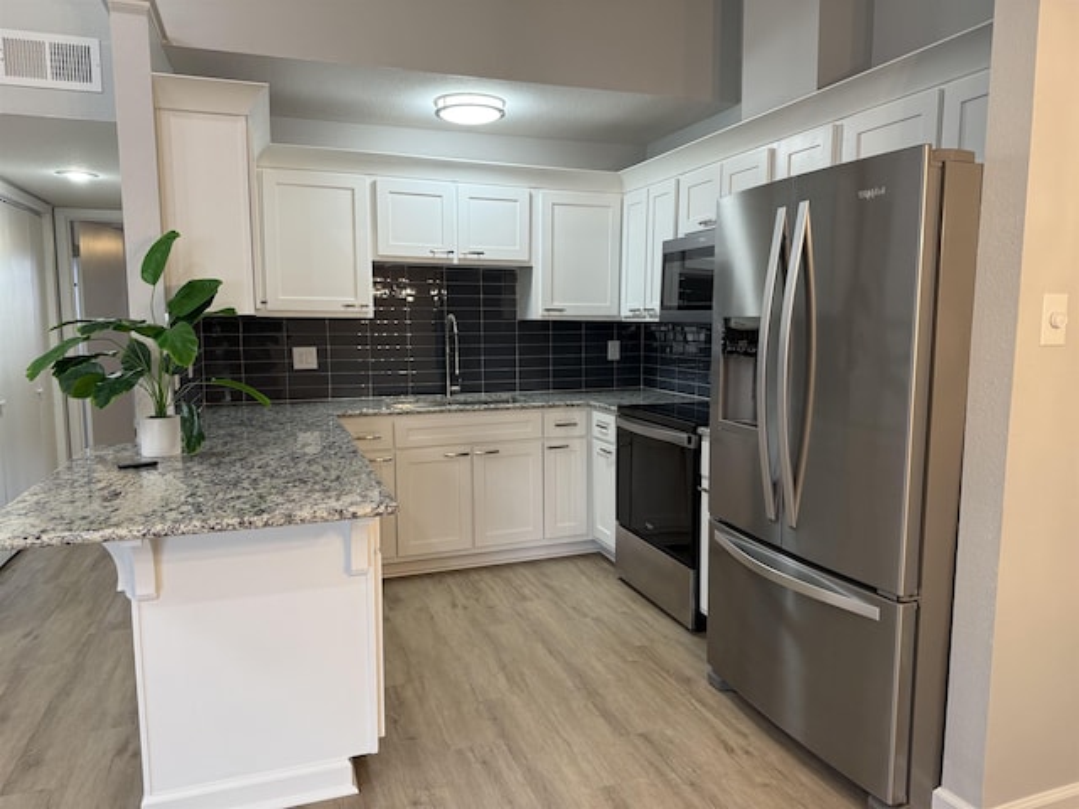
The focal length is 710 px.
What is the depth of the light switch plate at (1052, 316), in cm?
173.7
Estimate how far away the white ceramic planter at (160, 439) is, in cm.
237.9
